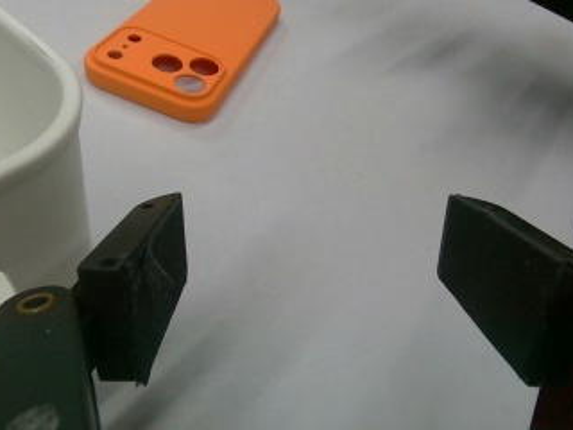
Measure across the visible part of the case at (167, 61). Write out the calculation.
Real size ≈ 9.2 cm
Edge pixels: (85, 61), (248, 61)
Apparent size = 248 − 85 = 163 px
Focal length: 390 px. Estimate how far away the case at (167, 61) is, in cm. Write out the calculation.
Depth = focal length × real size / apparent size = 390 × 9.2 / 163 = 22.0 cm
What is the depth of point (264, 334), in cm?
15.4
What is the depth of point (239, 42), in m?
0.251
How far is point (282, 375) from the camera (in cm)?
14.6
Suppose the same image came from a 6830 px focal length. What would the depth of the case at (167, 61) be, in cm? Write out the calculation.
Depth = focal length × real size / apparent size = 6830 × 9.2 / 163 = 385.5 cm
